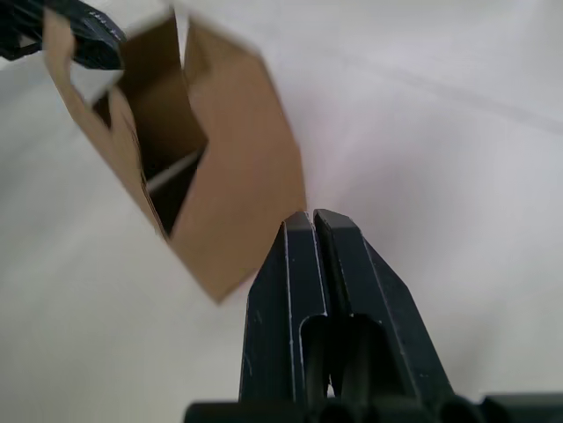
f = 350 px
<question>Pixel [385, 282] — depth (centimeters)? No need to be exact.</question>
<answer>~7 centimeters</answer>
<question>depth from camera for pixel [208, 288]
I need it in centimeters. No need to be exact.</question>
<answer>~16 centimeters</answer>
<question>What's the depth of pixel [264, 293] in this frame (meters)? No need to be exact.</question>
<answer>~0.06 meters</answer>
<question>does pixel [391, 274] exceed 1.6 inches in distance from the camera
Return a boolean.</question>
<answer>True</answer>
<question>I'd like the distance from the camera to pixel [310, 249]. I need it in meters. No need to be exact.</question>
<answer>~0.07 meters</answer>
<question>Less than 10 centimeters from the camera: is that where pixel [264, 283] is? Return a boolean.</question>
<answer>True</answer>
